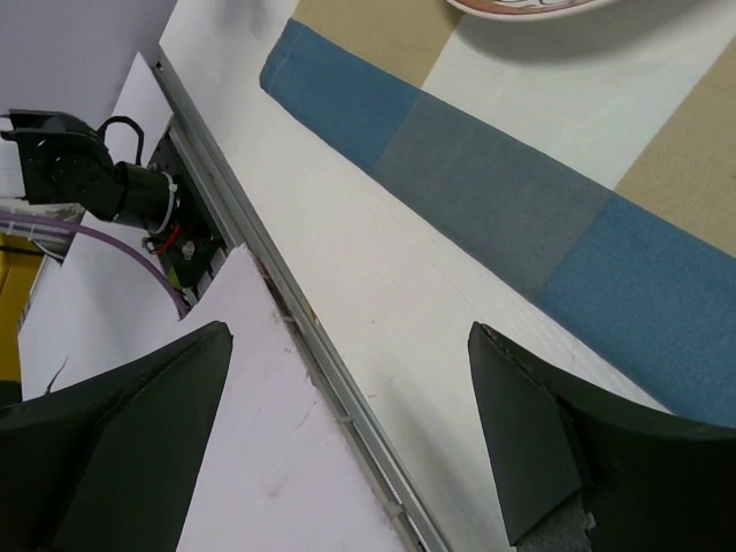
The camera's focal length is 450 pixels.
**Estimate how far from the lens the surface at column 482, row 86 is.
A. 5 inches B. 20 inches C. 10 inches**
C. 10 inches

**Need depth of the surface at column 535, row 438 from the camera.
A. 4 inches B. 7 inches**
A. 4 inches

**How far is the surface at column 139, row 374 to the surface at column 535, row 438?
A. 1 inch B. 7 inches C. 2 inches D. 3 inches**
D. 3 inches

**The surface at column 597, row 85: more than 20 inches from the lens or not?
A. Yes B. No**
B. No

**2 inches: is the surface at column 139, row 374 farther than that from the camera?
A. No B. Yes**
B. Yes

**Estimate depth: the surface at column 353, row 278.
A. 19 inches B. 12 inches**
B. 12 inches

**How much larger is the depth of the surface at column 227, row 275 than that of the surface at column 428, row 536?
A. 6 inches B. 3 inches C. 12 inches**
A. 6 inches

